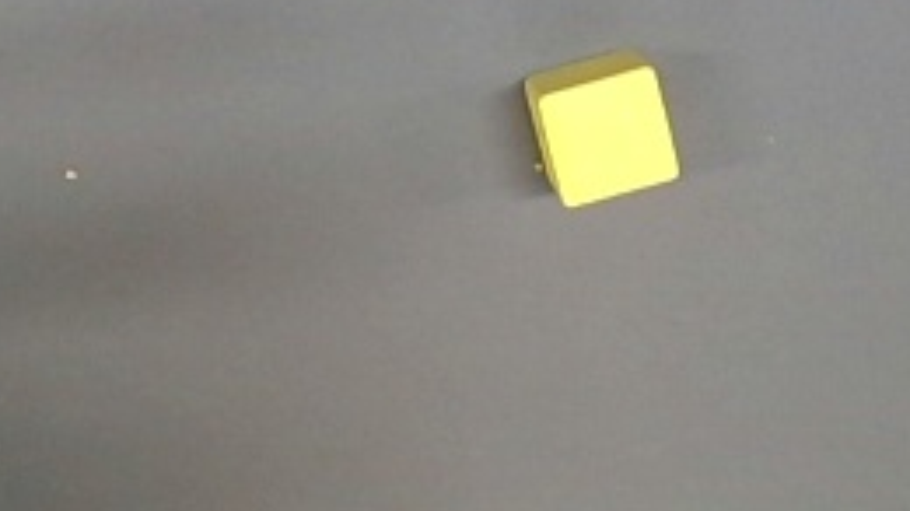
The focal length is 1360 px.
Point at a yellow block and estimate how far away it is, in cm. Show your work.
Pixel: (607, 134)
Edges: (585, 59), (618, 195)
Size in pixels = √((618 - 585)² + (195 - 59)²) = 140 px
Real size ≈ 5.8 cm
Distance from the camera = focal length × real size / size in pixels = 1360 × 5.8 / 140 = 56.3 cm
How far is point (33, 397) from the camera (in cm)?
62.3
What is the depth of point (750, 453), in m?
0.622
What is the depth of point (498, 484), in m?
0.626
